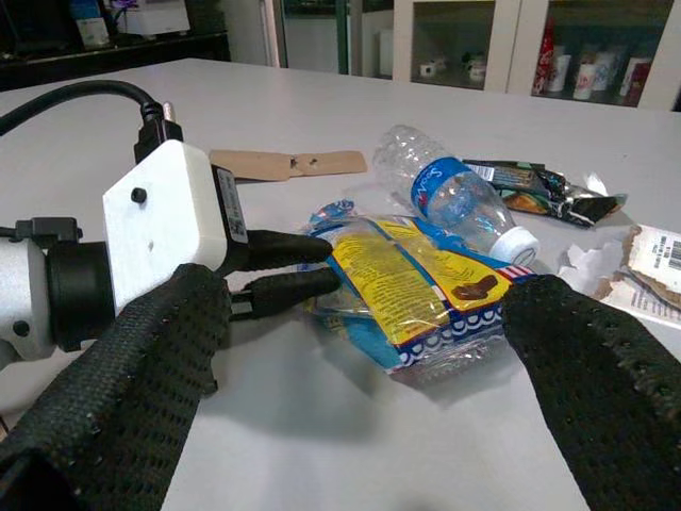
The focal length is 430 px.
Q: Report the point-to-point distance between the spot at column 586, row 433 and the spot at column 342, row 484. Use cm. Format: JSON
A: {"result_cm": 11.3}
Q: the spot at column 592, row 234 further from lens than the spot at column 657, row 365
Format: JSON
A: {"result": true}
Q: How far off is the spot at column 583, row 455 from whoever took this picture? Use cm. Format: JSON
A: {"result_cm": 7.4}
Q: the spot at column 599, row 92 vs the spot at column 586, row 433, which is further away
Format: JSON
A: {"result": "spot at column 599, row 92"}
